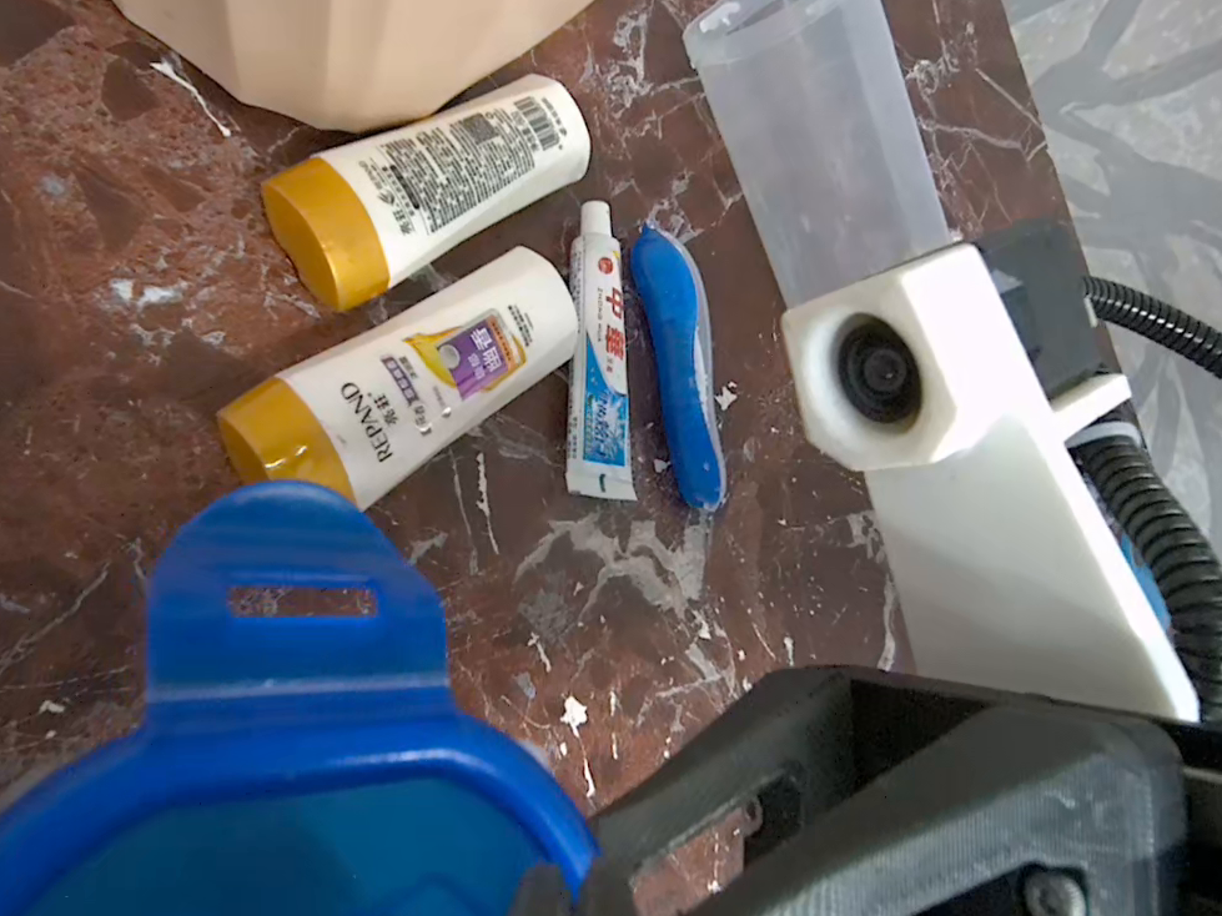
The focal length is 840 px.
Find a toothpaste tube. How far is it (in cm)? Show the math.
Position in the image: (596, 378)
Endpoints: (585, 202), (601, 496)
Span in the image = sqrt((601 - 585)**2 + (496 - 202)**2) = 294 px
Actual span ~ 10.5 cm
Depth = focal length * actual span / span in the image = 840 * 10.5 / 294 = 30.0 cm
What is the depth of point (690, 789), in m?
0.141
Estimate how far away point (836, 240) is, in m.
0.352
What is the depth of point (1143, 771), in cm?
11.0
